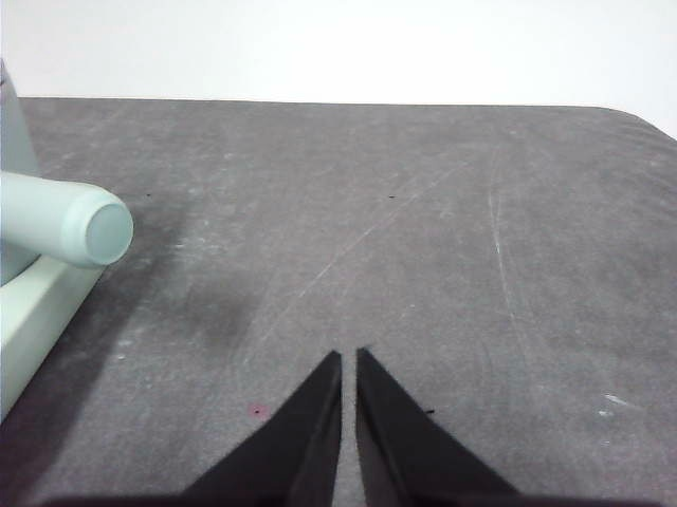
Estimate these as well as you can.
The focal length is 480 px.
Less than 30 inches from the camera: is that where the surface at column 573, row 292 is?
yes
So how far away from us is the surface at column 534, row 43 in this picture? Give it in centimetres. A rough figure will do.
65 centimetres
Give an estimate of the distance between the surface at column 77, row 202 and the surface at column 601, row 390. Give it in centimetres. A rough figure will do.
28 centimetres
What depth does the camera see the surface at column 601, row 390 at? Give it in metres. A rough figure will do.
0.27 metres
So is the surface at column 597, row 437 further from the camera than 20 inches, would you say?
no
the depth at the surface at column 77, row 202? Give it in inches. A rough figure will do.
7 inches
